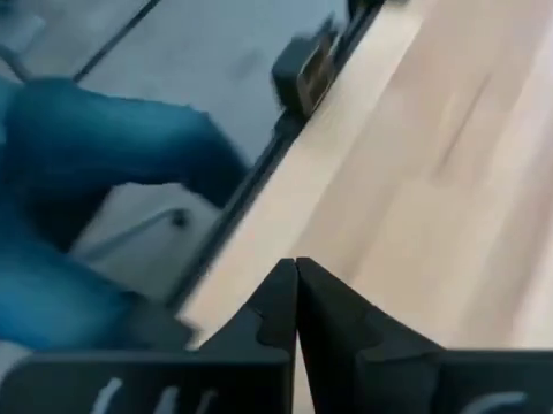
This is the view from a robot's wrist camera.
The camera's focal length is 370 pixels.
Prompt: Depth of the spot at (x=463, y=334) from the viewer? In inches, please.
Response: 8.5 inches, roughly.

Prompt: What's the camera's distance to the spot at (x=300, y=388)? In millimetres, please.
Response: It's about 218 millimetres away.

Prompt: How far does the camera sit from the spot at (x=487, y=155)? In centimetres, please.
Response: It's 26.4 centimetres away.

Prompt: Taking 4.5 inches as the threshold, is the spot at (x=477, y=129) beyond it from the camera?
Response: Yes

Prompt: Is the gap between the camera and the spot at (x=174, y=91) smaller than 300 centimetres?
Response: Yes

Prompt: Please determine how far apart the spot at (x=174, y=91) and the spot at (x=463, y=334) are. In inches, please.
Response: Just about 60.9 inches.

